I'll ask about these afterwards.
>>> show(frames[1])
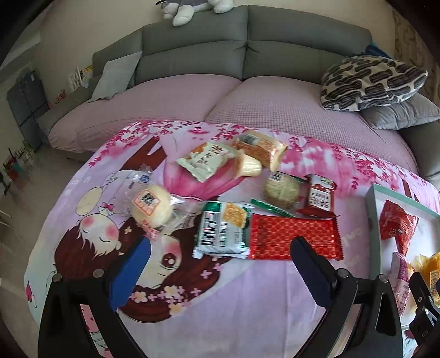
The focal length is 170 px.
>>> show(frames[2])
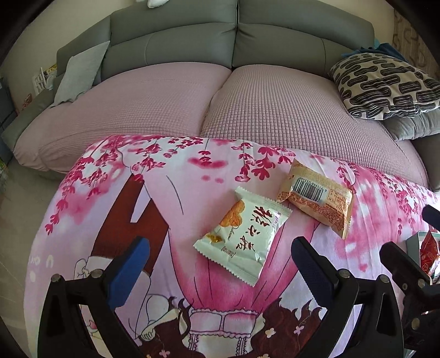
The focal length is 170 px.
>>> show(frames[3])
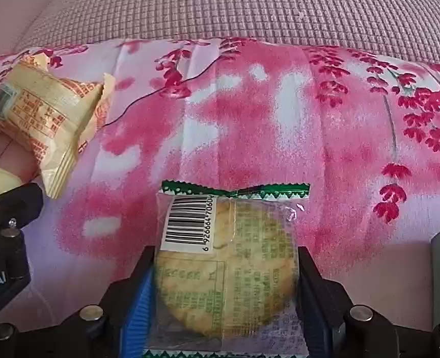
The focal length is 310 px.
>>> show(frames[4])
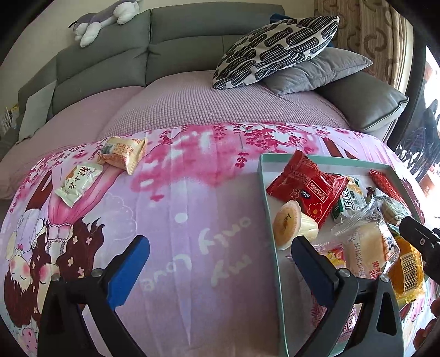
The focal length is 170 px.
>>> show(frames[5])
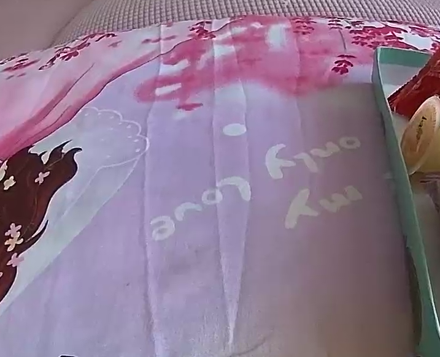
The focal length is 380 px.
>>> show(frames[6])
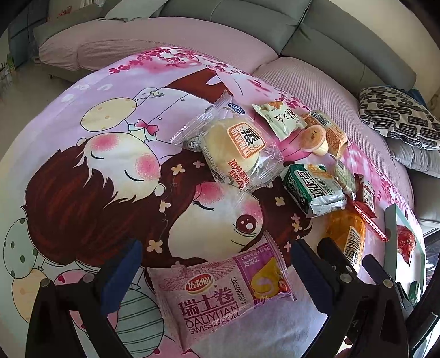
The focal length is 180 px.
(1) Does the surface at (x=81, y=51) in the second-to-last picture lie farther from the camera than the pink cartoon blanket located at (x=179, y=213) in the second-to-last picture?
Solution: Yep.
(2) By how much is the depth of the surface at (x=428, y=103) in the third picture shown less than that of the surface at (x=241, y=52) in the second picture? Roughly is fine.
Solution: 40 centimetres.
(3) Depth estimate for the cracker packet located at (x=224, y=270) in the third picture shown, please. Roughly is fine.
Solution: Approx. 10 centimetres.
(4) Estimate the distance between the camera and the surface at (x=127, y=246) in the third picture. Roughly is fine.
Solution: Approx. 13 centimetres.
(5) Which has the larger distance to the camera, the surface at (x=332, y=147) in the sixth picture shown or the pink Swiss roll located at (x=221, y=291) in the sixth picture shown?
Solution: The surface at (x=332, y=147) in the sixth picture shown.
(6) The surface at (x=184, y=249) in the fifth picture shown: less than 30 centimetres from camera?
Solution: Yep.
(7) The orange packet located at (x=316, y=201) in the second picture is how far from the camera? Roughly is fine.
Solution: Approx. 15 centimetres.
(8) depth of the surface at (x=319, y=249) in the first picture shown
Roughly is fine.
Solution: Approx. 17 centimetres.
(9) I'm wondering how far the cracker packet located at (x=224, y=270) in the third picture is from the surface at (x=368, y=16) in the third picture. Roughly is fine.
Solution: Approx. 24 centimetres.
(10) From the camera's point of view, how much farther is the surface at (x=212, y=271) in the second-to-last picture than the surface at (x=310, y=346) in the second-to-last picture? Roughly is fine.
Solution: Approx. 3 centimetres.
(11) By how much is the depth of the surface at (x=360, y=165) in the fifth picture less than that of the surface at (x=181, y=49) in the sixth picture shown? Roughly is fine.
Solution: 12 centimetres.
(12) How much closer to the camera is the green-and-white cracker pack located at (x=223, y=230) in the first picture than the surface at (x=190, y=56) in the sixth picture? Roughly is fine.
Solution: 12 centimetres.
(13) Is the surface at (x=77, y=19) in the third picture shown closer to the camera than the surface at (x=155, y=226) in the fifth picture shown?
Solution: Nope.
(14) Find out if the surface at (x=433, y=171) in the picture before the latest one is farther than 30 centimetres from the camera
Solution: Nope.
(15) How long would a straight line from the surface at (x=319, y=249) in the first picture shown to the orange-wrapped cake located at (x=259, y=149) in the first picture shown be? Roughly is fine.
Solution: Approx. 17 centimetres.
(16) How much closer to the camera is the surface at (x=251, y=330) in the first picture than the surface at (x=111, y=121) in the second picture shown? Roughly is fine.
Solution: 20 centimetres.
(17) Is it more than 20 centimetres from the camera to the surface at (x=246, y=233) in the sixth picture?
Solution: Nope.
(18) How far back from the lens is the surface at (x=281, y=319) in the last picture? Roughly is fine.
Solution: Approx. 12 centimetres.
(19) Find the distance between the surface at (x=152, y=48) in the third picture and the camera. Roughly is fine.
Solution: Approx. 20 centimetres.
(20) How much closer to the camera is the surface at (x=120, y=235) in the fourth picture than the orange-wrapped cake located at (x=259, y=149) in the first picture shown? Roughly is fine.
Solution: 9 centimetres.
